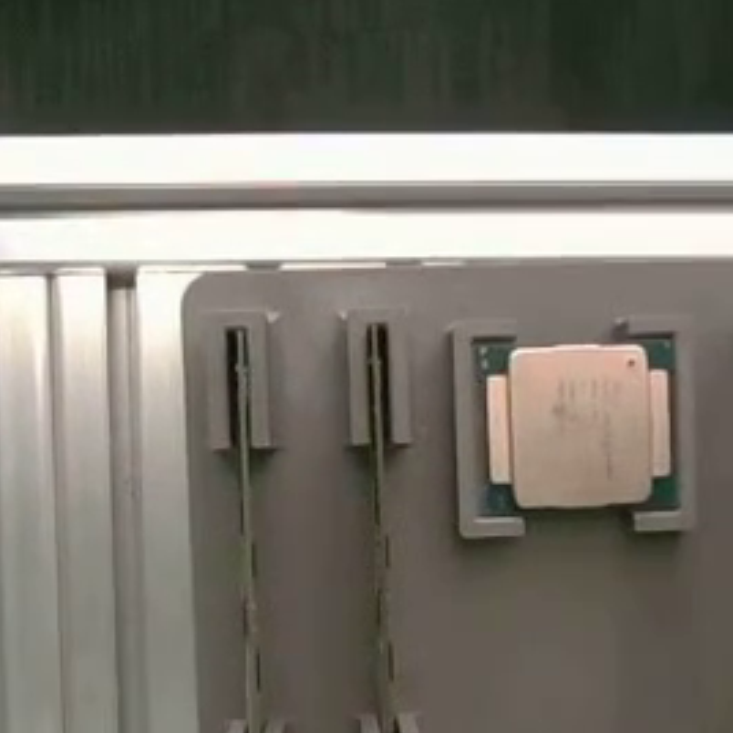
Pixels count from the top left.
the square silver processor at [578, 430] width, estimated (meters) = 0.04
